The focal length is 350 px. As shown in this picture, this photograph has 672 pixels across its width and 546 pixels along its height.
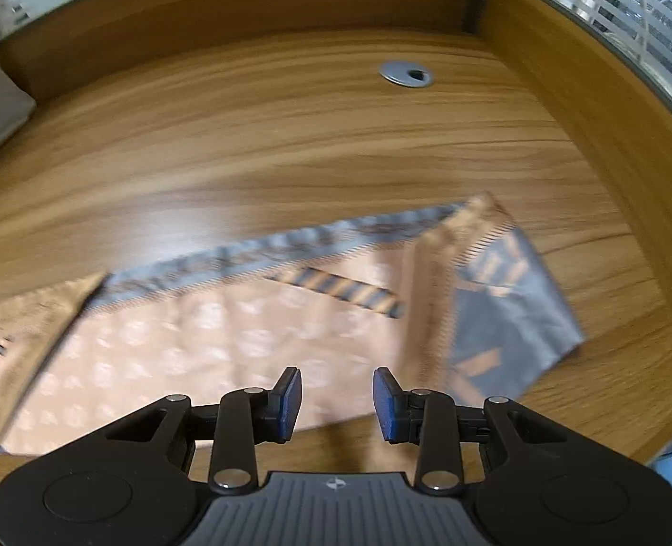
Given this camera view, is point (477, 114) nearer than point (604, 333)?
No

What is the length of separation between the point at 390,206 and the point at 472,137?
135mm

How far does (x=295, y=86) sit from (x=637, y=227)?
39.9 centimetres

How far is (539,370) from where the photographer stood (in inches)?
8.13

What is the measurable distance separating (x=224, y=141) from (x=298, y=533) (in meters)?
0.328

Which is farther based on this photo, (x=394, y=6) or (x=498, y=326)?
(x=394, y=6)

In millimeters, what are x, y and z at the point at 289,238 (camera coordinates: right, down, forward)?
(-33, -25, 253)

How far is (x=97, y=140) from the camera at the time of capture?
31.8cm

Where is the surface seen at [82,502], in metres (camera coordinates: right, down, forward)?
(-0.042, 0.037, 0.037)

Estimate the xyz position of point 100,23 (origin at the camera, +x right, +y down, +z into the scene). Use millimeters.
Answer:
(-333, -356, 320)

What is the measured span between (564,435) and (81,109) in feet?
1.838

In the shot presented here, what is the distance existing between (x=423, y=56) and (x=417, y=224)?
0.952 feet

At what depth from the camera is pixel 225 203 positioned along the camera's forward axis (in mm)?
273

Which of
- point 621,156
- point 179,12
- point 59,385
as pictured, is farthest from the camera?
point 179,12

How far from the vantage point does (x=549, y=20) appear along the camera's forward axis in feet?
0.957

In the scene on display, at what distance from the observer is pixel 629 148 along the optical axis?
9.88 inches

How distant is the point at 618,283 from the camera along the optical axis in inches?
9.70

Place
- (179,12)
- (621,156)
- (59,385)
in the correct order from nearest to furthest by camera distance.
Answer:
(59,385), (621,156), (179,12)

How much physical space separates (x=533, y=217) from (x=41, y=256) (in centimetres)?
45.5

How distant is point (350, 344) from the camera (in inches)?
8.52

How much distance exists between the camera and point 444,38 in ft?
1.430

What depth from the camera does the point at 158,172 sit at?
0.290m
